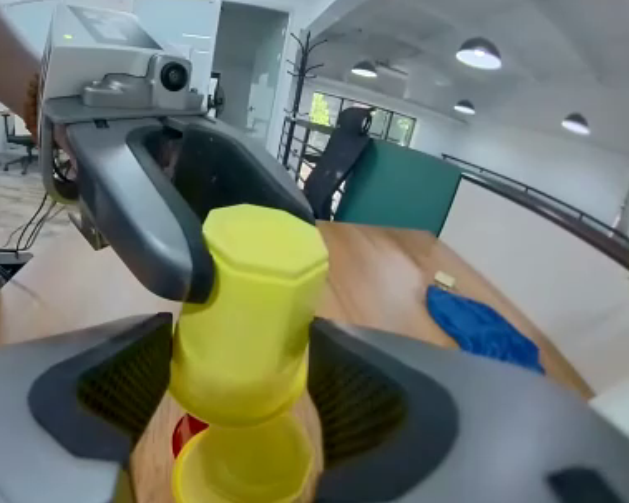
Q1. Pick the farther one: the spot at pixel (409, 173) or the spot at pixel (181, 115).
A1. the spot at pixel (409, 173)

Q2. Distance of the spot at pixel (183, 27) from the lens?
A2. 1831 mm

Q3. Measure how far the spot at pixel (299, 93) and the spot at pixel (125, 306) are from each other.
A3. 2131 mm

